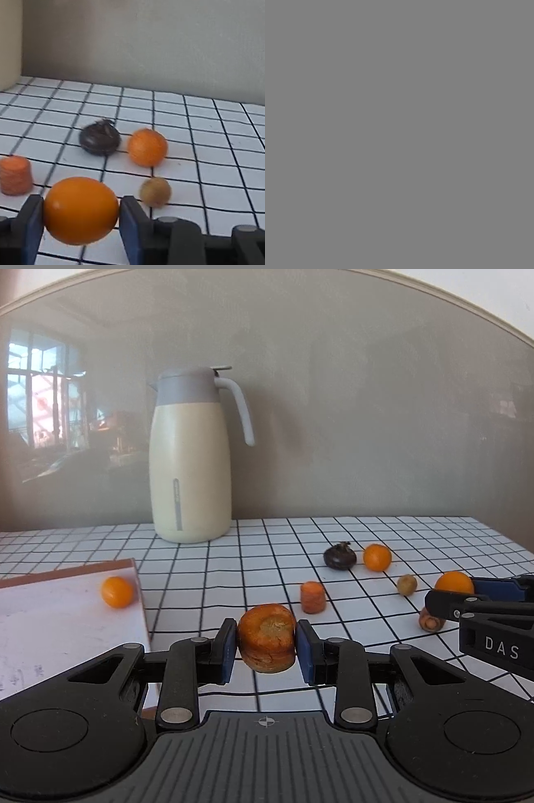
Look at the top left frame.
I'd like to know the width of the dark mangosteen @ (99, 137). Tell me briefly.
My estimate is 4.1 centimeters.
